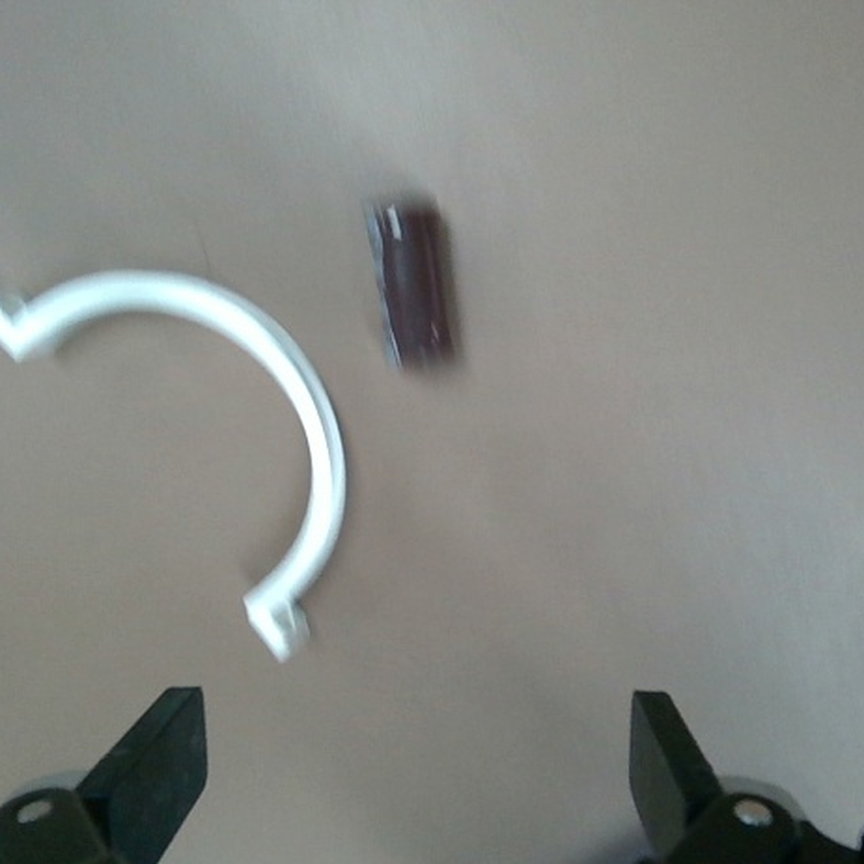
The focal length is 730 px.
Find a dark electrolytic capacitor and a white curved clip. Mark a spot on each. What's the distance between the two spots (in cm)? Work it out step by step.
Dark electrolytic capacitor: at (405, 228), depth ≈ 27.7 cm
White curved clip: at (28, 327), depth ≈ 30.2 cm
Gap across the image ≈ 16.4 cm
Depth gap = 30.2 − 27.7 = 2.5 cm
Total distance = √(gap across the image² + depth gap²) = √(16.4² + 2.5²) = 16.6 cm
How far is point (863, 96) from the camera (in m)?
0.278
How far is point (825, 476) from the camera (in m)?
0.313
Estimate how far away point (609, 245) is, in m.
0.298
